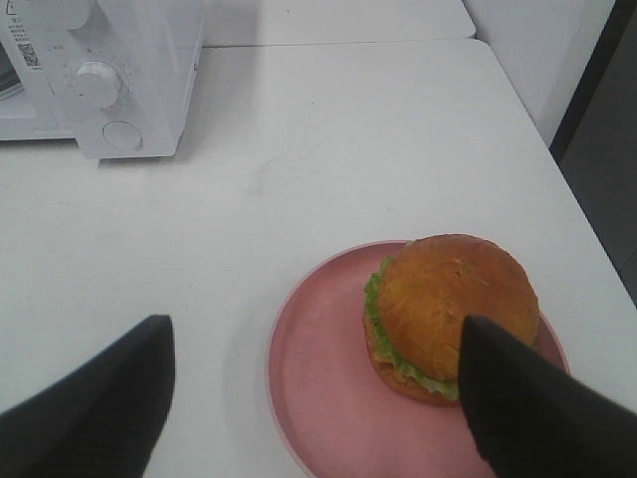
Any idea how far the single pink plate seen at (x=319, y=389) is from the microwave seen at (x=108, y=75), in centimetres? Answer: About 31.6 centimetres.
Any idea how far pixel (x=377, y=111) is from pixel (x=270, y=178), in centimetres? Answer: About 16.8 centimetres.
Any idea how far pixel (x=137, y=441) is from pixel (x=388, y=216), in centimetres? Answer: About 39.9 centimetres.
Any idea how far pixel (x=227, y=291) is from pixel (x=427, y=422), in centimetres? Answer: About 19.0 centimetres.
